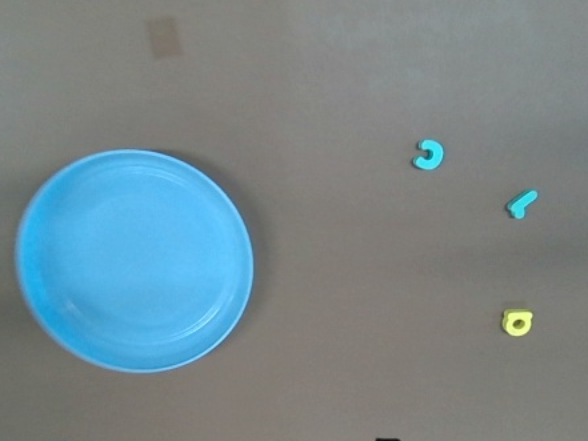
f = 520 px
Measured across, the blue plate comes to 19.9 cm.
